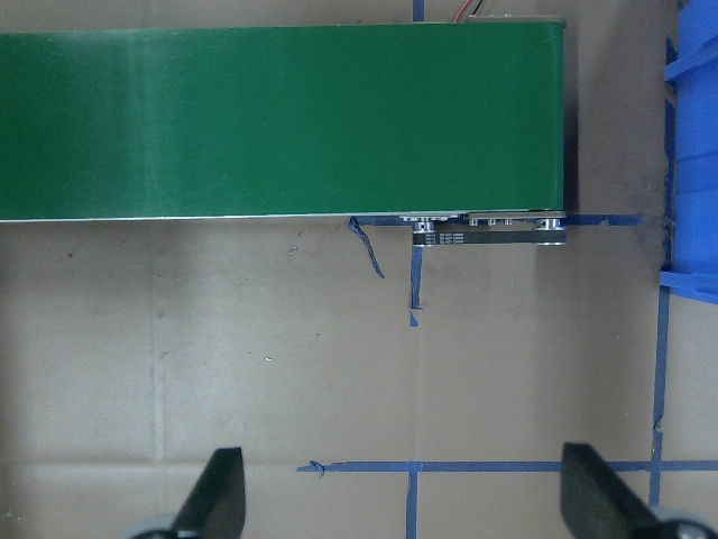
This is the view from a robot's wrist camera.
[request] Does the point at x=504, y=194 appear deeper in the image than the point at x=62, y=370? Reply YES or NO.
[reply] NO
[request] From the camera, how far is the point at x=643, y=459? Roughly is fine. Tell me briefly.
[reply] The point at x=643, y=459 sits about 508 mm away.
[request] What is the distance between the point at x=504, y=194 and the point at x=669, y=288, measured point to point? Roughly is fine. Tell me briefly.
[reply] About 208 mm.
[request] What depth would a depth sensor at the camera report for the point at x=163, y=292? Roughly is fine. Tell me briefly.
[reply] Close to 498 mm.
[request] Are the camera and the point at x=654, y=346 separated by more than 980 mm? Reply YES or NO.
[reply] NO
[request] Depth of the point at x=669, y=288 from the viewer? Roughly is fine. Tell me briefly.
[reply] I'd say 496 mm.
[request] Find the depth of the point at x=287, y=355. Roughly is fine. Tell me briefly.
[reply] 502 mm.
